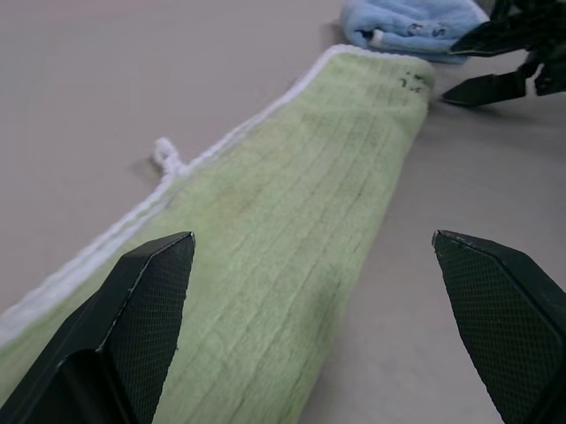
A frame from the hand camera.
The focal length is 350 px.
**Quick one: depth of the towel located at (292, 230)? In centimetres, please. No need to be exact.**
18 centimetres

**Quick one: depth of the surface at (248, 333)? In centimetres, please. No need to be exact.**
14 centimetres

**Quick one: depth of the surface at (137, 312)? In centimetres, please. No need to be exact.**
7 centimetres

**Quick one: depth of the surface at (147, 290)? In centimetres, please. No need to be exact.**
7 centimetres

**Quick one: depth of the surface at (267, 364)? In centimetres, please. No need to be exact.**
13 centimetres

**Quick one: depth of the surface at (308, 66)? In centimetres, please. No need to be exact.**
35 centimetres

